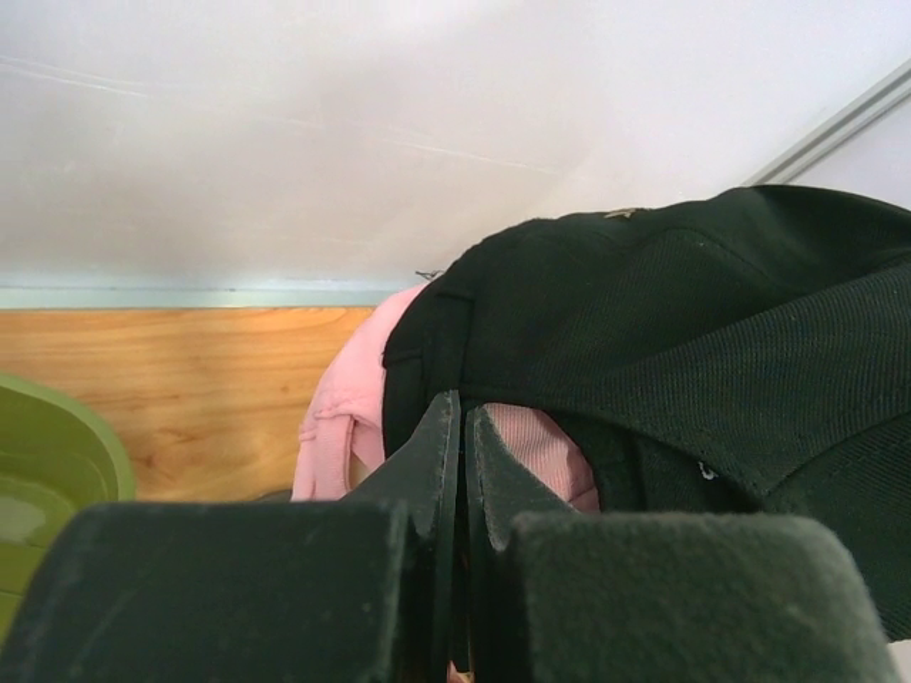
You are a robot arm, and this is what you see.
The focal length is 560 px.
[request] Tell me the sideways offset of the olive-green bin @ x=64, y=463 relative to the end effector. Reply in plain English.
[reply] Best guess: 11.0 inches to the left.
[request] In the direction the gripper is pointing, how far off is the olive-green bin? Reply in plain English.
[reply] Close to 3.7 inches.
